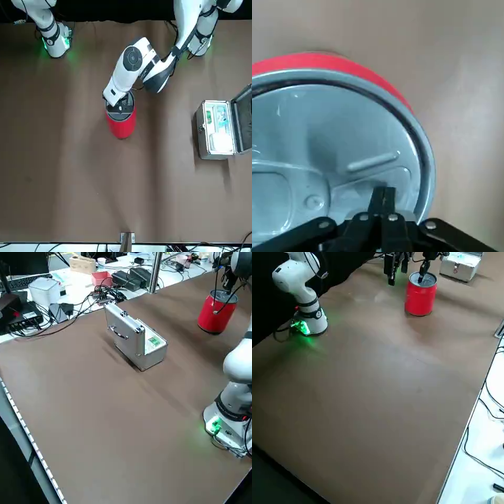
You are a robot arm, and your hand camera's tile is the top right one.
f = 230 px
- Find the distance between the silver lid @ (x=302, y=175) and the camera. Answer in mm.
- 145 mm
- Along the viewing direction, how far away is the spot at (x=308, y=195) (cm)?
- 14.8 cm
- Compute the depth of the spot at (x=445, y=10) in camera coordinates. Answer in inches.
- 13.1 in
